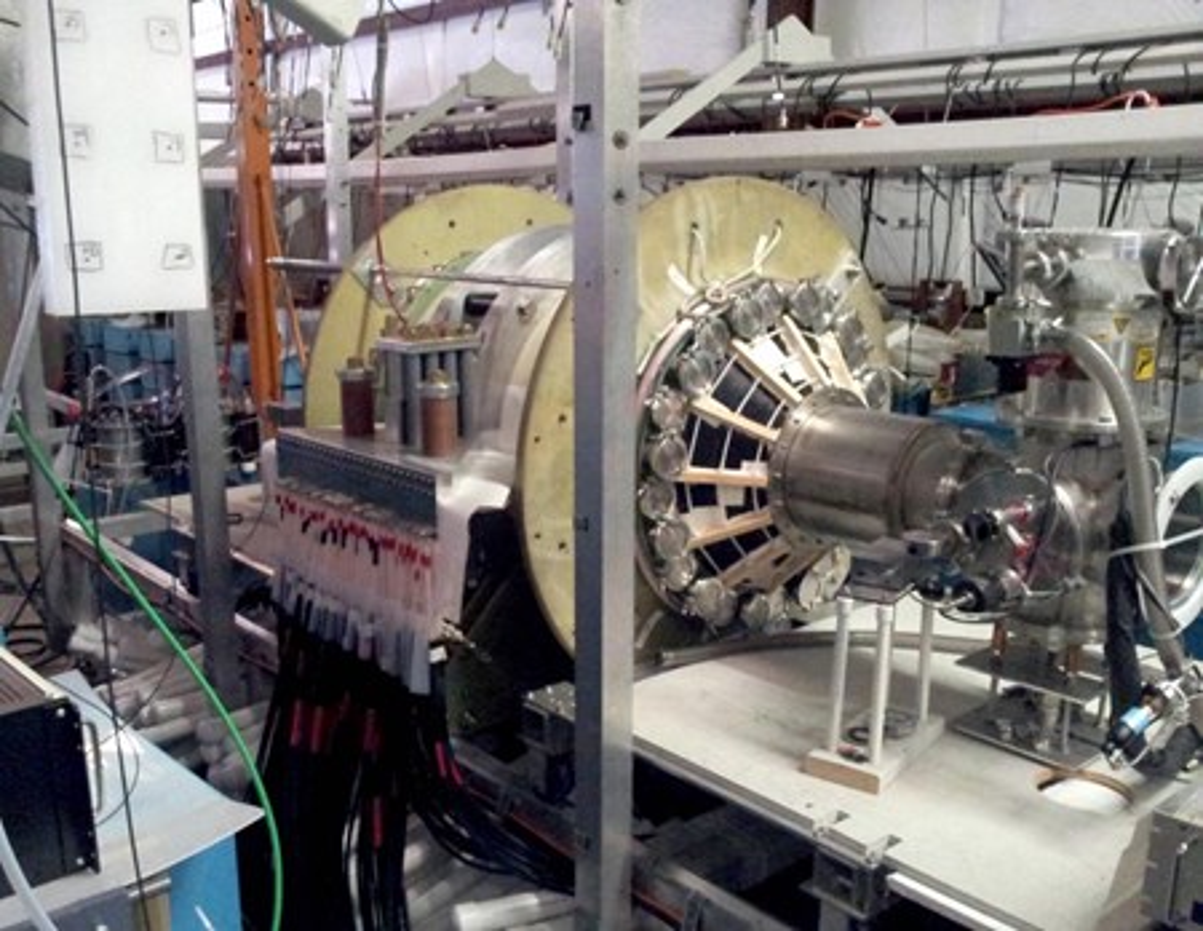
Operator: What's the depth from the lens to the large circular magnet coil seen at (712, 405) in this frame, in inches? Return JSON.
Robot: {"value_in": 134.6}
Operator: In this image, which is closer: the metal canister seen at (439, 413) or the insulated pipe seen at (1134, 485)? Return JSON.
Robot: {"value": "insulated pipe"}
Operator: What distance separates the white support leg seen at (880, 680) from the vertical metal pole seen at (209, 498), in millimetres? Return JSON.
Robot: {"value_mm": 1894}
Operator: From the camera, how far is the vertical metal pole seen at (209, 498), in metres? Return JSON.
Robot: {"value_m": 4.198}
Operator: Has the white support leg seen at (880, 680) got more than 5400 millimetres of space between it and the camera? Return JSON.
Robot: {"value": false}
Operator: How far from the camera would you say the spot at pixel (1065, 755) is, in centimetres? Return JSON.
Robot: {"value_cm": 316.6}
